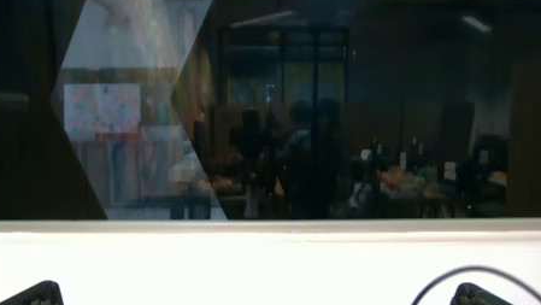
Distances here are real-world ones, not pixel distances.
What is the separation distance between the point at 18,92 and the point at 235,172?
1.207 ft

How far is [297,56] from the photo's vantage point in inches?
24.70

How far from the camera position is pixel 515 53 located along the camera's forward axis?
65.0 cm

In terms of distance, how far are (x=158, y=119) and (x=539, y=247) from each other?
2.198 ft

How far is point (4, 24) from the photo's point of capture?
59.4 cm

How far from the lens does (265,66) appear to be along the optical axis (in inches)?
24.65

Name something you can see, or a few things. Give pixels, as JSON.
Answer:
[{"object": "dark window", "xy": [351, 92]}]

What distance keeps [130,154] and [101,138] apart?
2.09 inches

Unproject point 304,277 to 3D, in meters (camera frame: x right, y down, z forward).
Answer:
(0.056, 0.209, 0.646)

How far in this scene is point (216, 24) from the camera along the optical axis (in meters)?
0.614

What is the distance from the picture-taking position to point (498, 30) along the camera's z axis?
2.113 feet

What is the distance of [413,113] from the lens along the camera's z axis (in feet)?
2.132

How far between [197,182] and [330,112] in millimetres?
246

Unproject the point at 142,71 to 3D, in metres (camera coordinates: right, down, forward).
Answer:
(-0.202, -0.127, 0.614)

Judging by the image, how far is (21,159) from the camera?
616mm
